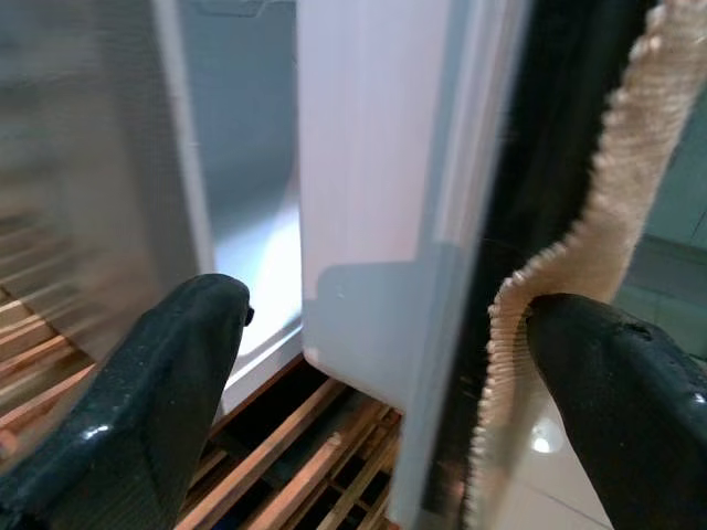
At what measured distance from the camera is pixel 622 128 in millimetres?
82

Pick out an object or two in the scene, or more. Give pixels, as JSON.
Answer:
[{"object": "white liner", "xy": [377, 165]}]

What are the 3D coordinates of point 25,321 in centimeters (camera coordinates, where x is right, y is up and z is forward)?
(-24.4, -4.7, 33.4)

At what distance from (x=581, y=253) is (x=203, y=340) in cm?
7.8

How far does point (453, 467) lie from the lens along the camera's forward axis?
0.428 feet

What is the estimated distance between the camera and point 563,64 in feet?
0.271

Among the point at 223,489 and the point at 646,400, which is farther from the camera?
the point at 223,489

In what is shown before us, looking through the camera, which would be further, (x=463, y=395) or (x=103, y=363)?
(x=463, y=395)

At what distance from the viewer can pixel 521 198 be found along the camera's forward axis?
9.5 cm

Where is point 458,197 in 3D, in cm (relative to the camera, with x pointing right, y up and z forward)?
(2.6, 1.5, 11.1)

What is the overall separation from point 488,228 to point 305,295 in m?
0.100

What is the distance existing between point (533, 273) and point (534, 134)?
30mm

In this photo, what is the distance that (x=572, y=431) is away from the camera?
0.280 feet

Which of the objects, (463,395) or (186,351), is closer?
(186,351)

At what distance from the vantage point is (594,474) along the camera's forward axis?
0.258ft

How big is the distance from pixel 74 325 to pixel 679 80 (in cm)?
33.2

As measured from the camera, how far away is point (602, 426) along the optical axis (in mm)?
77

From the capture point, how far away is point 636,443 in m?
0.068
